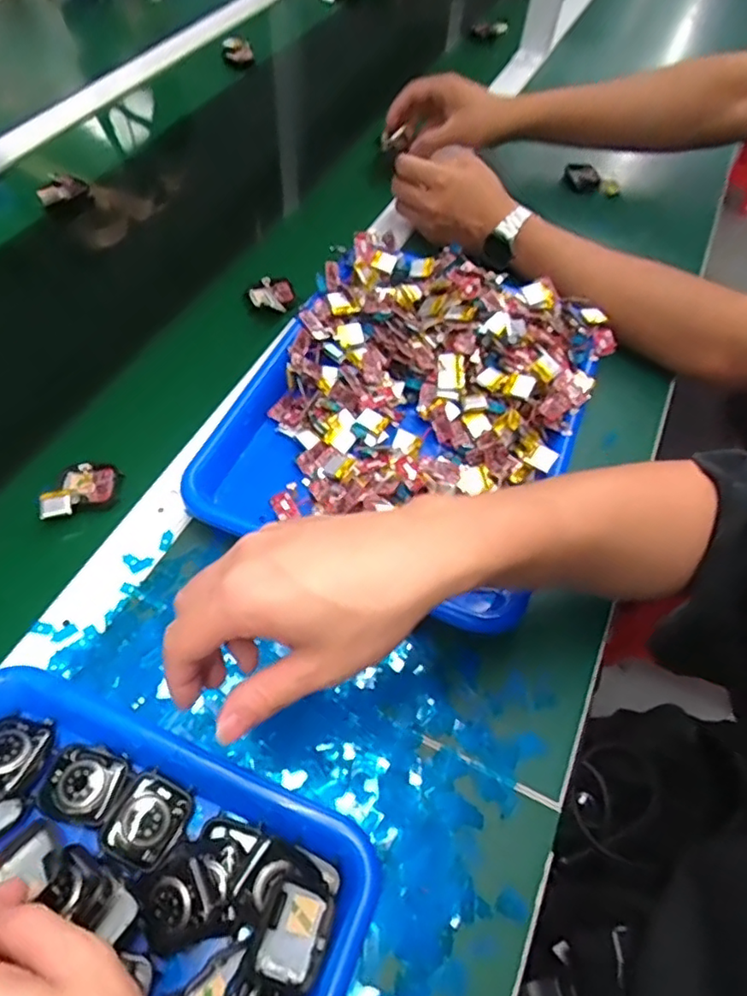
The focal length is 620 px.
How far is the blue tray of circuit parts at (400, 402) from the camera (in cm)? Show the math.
Opposite edges: (195, 459), (569, 459)
True size: about 29.6 cm
Size in the image = 569 - 195 = 374 px
Depth = focal length * true size / size in the image = 620 * 29.6 / 374 = 49.1 cm
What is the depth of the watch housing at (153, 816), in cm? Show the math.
Opposite edges: (174, 784), (120, 862)
True size: about 5.0 cm
Size in the image = sqrt((174 - 120)^2 + (862 - 784)^2) = 95 px
Depth = focal length * true size / size in the image = 620 * 5.0 / 95 = 32.6 cm
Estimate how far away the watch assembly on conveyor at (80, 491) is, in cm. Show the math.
Opposite edges: (38, 498), (121, 479)
True size: about 6.2 cm
Size in the image = sqrt((121 - 38)^2 + (498 - 479)^2) = 85 px
Depth = focal length * true size / size in the image = 620 * 6.2 / 85 = 45.2 cm
